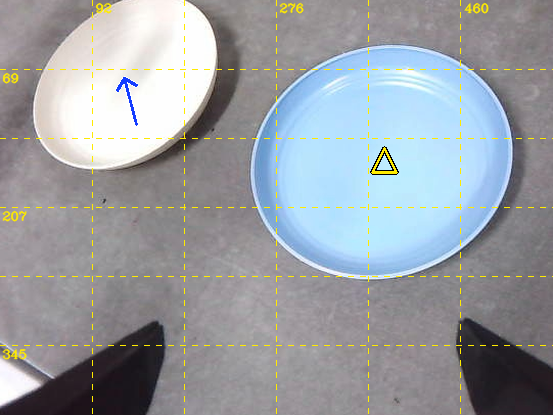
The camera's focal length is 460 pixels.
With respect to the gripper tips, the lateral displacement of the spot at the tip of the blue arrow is 7.6 inches to the left.
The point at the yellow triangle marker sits 10.8 inches from the gripper's fingertips.
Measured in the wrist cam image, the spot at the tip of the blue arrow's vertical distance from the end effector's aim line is 1.6 inches up.
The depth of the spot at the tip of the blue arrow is 18.9 inches.
